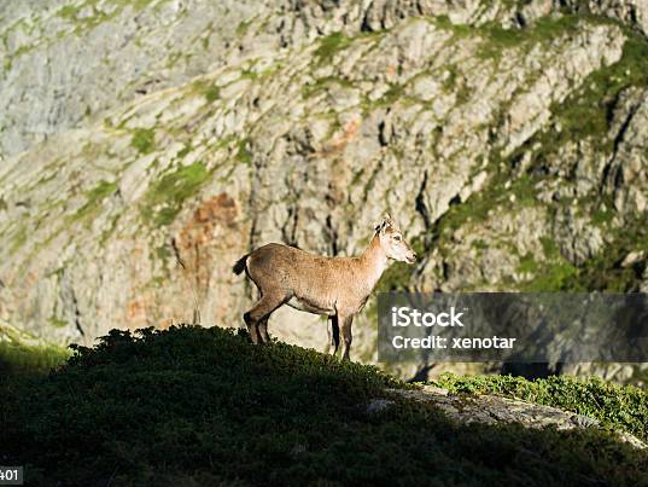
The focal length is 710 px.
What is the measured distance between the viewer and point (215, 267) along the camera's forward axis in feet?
257

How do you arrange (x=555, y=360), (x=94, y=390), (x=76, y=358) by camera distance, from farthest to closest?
1. (x=555, y=360)
2. (x=76, y=358)
3. (x=94, y=390)

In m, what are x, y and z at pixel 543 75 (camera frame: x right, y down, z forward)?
(23.26, -17.77, 76.08)

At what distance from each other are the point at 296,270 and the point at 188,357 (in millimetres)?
3655

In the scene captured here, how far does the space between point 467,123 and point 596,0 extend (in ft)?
70.7

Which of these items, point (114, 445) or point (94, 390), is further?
point (94, 390)

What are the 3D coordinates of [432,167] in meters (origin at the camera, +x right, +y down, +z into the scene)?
(11.37, -7.96, 74.98)

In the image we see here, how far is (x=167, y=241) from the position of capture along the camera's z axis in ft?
258

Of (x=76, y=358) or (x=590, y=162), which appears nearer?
(x=76, y=358)

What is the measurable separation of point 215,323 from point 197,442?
6259 cm

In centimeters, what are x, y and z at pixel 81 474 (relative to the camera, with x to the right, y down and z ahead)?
(-407, 386, 1189)

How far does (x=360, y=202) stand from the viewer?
75.7 metres

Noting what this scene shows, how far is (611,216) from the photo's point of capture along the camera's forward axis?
211 ft

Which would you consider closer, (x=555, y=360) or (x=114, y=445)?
(x=114, y=445)

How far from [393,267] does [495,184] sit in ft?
42.8

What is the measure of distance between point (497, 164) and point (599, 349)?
2409cm

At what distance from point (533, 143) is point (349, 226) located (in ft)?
67.1

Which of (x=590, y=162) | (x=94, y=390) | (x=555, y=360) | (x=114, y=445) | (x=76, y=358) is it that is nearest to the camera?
(x=114, y=445)

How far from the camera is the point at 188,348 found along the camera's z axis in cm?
1881

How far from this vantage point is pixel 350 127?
78899 millimetres

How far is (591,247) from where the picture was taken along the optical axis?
208ft

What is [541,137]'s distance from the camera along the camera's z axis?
7242 cm

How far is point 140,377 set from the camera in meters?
15.8
